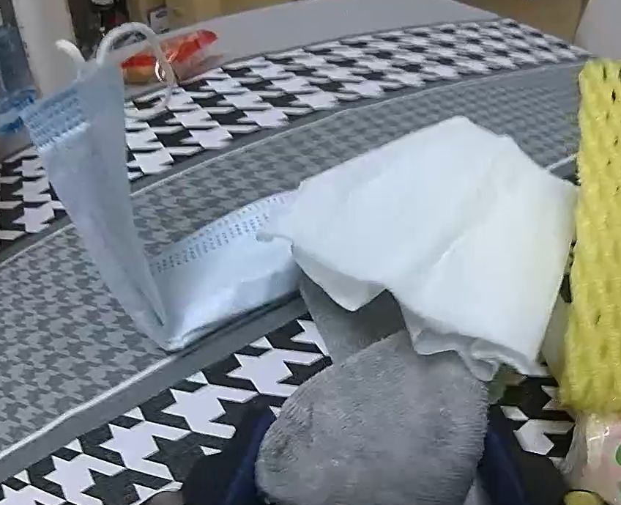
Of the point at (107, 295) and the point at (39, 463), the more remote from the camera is the point at (107, 295).
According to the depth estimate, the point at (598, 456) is 3.4 inches from the camera.
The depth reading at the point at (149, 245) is 7.3 inches.
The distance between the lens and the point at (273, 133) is 9.7 inches.
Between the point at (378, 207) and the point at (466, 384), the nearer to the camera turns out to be the point at (466, 384).
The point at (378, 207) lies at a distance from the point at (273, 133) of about 5.3 inches.
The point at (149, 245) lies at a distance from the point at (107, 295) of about 1.2 inches.
